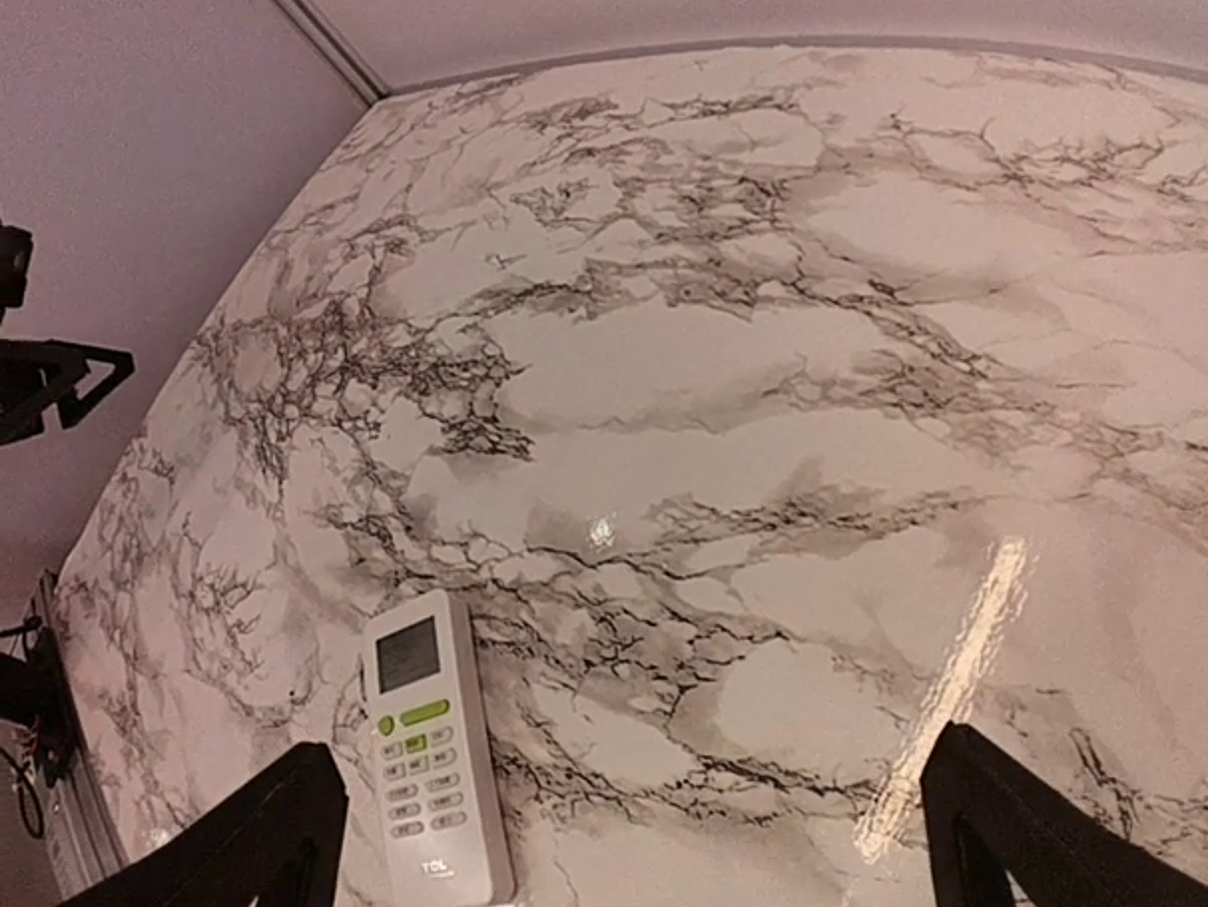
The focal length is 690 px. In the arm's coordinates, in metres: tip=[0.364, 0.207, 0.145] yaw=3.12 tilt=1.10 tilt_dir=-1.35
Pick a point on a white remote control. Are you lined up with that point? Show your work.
White remote control: at (435, 786)
Spot straight below the gripper: (813, 801)
Offset right in the image ≈ -0.143 m
Offset up in the image ≈ 0.010 m
Image right, in the arm's axes = (cos(yaw), sin(yaw)) = (cos(3.12), sin(3.12)) = (-1.000, 0.022)
Image up, in the arm's axes = (-sin(yaw), cos(yaw)) = (-0.022, -1.000)
Move = offset right · image right + offset up · image up = -0.143 · (-1.000, 0.022) + 0.010 · (-0.022, -1.000) = (0.143, -0.013) m
Goal = tip + move = (0.364, 0.207) + (0.143, -0.013) = (0.507, 0.194) m
Distance to move = √(0.143² + (-0.013)²) = 0.144 m
Lined up (within 0.02 m)? 0.144 ≥ 0.02, so no
